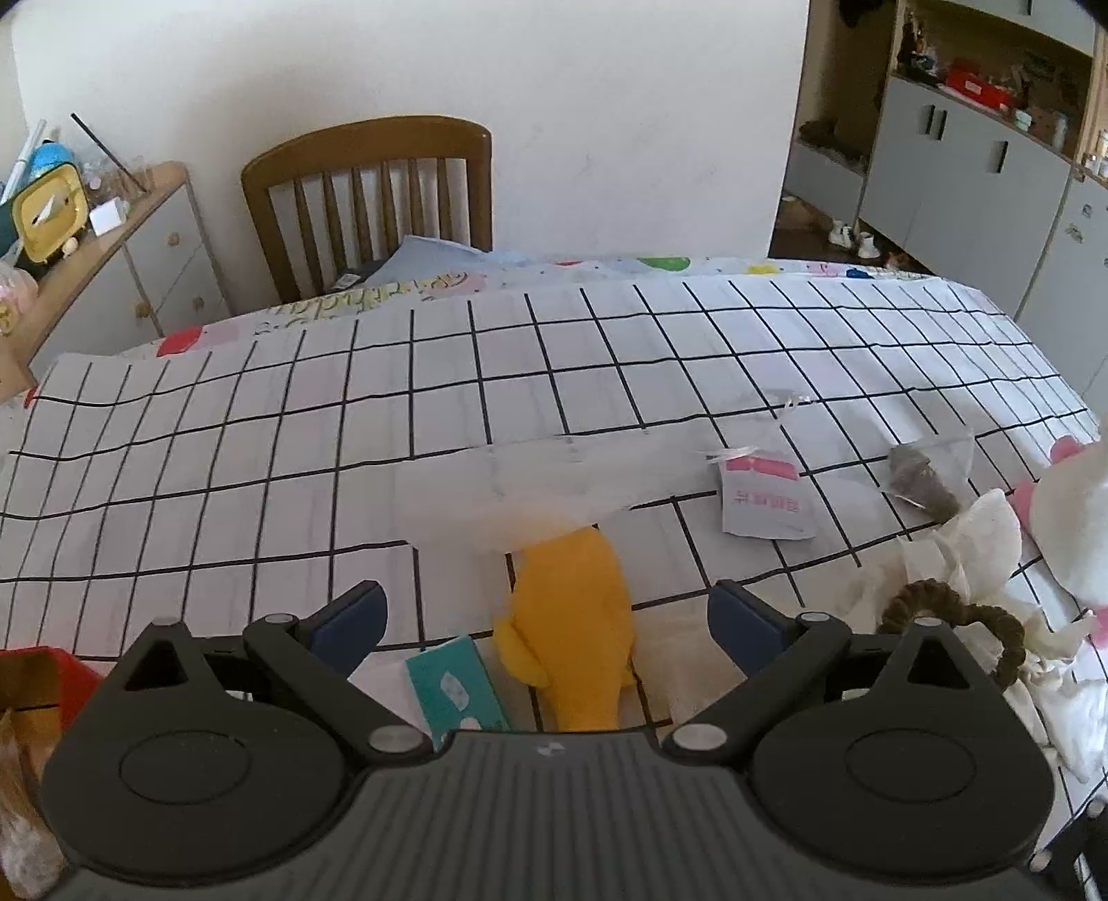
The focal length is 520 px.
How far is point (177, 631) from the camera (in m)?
0.077
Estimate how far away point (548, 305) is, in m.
0.331
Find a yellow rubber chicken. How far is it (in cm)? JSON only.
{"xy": [567, 636], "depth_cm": 16.1}
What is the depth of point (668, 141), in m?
0.916
